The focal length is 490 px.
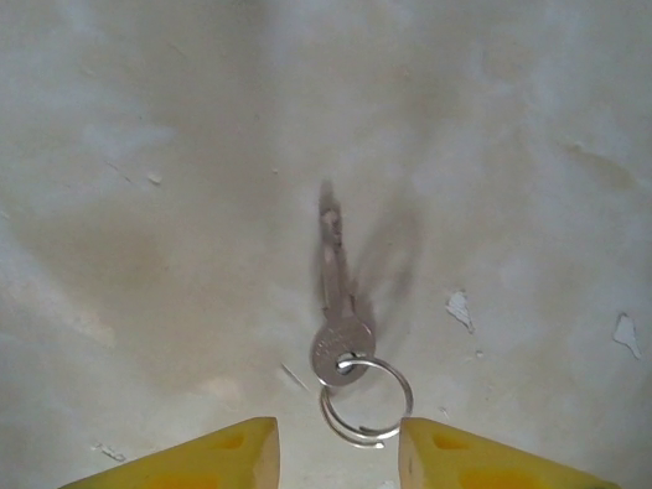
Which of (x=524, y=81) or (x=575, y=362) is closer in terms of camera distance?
(x=524, y=81)

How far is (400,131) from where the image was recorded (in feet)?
0.32

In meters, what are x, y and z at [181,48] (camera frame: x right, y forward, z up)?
(-0.025, 0.086, 0.035)

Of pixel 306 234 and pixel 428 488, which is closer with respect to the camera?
pixel 428 488

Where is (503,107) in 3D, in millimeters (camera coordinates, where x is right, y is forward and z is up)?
(38, 102, 29)

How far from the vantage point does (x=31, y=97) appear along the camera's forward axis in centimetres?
8.3

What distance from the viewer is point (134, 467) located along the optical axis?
71 mm

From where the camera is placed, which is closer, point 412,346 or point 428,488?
point 428,488

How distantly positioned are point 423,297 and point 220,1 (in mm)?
73

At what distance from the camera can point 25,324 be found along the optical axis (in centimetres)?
9.4

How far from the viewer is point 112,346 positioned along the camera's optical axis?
99 millimetres

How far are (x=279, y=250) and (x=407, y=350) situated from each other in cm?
4.0

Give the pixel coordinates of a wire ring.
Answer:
[368,401]

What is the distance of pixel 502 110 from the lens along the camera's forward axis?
102 mm

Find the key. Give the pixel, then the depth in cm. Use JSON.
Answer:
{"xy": [340, 308], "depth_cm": 10.7}

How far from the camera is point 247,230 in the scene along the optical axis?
98 mm

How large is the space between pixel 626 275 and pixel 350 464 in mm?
86

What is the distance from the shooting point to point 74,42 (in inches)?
3.25

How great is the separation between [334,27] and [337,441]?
92 millimetres
